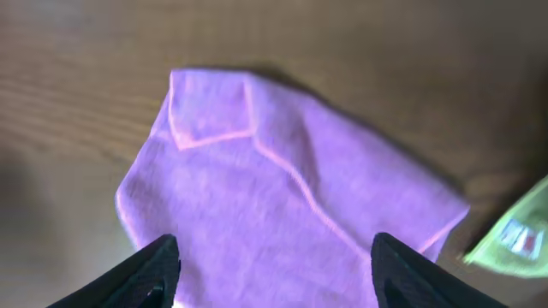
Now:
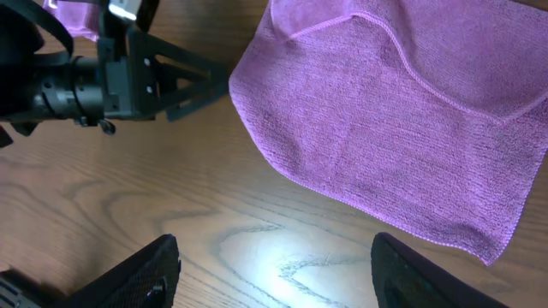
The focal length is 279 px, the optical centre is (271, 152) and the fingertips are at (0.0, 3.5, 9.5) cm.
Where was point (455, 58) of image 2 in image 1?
[353, 196]
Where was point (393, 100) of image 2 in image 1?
[298, 230]
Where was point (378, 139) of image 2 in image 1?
[284, 270]
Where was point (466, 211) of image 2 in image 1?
out of view
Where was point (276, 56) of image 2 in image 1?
[174, 163]
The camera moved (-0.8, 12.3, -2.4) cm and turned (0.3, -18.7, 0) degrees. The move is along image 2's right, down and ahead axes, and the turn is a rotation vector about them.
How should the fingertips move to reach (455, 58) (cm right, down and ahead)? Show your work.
In image 1: (353, 196)
Lens distortion: small
Without the rotation = (353, 196) rotated by (-0.3, 18.7, 0) degrees = (467, 205)
Disparity in y = 205 - 58 = 147 px
Pixels from centre = 205 - 152 = 53 px
Depth = (focal length × move down - pixels from centre × move ahead) / disparity = (279 × 12.3 - 53 × (-2.4)) / 147 = (3431.7 - (-127.2)) / 147 = 3558.9 / 147 = 24.2 cm
Right of the camera ≈ 16.1 cm
Down from the camera ≈ -8.3 cm
Offset = (right, down, depth) - fingertips = (16.1, -8.3, 24.2) - (0.0, 3.5, 9.5) = (16.1, -11.8, 14.7) cm
If I closed now, would that point be between the fingertips? no
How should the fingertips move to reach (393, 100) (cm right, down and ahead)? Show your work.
In image 1: (298, 230)
Lens distortion: small
Without the rotation = (298, 230) rotated by (-0.3, 18.7, 0) degrees = (397, 239)
Disparity in y = 239 - 100 = 139 px
Pixels from centre = 239 - 152 = 87 px
Depth = (focal length × move down - pixels from centre × move ahead) / disparity = (279 × 12.3 - 87 × (-2.4)) / 139 = (3431.7 - (-208.8)) / 139 = 3640.5 / 139 = 26.2 cm
Right of the camera = (x - centre x) × depth / focal length = (393 - 271) × 26.2 / 279 = 11.5 cm
Down from the camera = (y - centre y) × depth / focal length = (100 - 152) × 26.2 / 279 = -4.9 cm
Offset = (right, down, depth) - fingertips = (11.5, -4.9, 26.2) - (0.0, 3.5, 9.5) = (11.5, -8.4, 16.7) cm
If I closed now, would that point be between the fingertips? no
